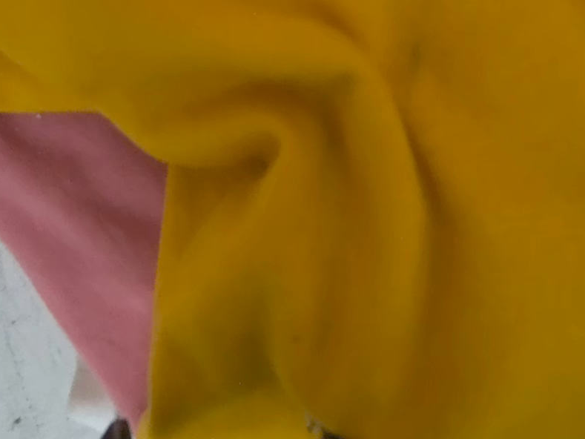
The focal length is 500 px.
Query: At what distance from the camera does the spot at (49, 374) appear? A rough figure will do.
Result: Around 17 centimeters.
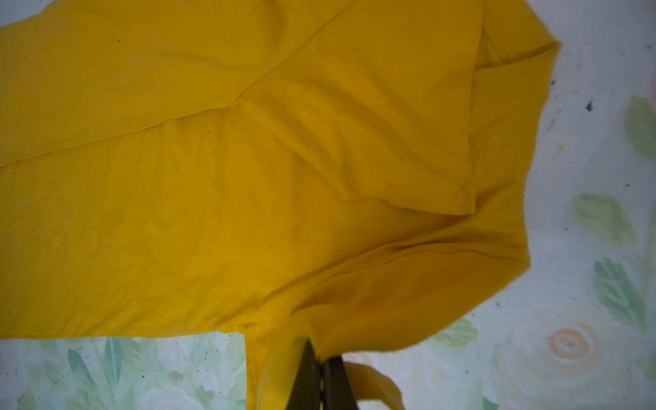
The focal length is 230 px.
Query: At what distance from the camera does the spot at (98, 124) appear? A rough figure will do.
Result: Around 22 centimeters.
